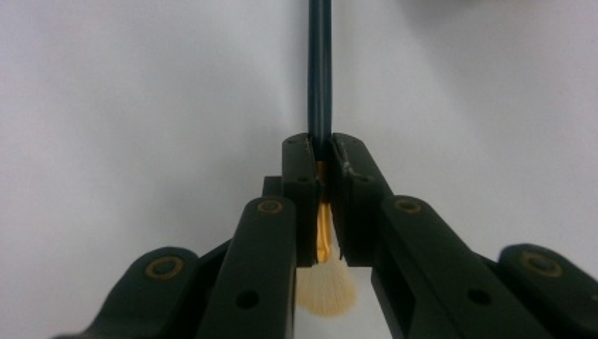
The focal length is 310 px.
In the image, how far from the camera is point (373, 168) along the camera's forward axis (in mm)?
80

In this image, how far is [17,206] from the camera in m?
0.12

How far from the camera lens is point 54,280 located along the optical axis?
0.412 feet

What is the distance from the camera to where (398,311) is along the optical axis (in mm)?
65

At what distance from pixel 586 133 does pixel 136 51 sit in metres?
0.17

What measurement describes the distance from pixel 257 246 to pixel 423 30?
100mm

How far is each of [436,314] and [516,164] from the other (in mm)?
101

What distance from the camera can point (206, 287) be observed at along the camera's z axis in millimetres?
62

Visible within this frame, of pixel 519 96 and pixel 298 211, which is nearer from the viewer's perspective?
pixel 298 211

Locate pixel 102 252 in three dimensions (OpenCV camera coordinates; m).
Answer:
(-0.080, 0.034, 0.124)

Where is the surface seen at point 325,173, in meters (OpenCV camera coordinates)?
(0.008, 0.001, 0.097)

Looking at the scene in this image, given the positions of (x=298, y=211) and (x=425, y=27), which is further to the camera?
(x=425, y=27)

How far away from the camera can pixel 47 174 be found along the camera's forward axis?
118 millimetres

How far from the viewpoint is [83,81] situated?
0.370 feet

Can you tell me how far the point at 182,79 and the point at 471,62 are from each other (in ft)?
0.35

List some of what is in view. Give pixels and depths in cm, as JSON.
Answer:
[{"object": "brush", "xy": [320, 85], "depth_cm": 9.0}]

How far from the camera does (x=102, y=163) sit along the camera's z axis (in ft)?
0.39
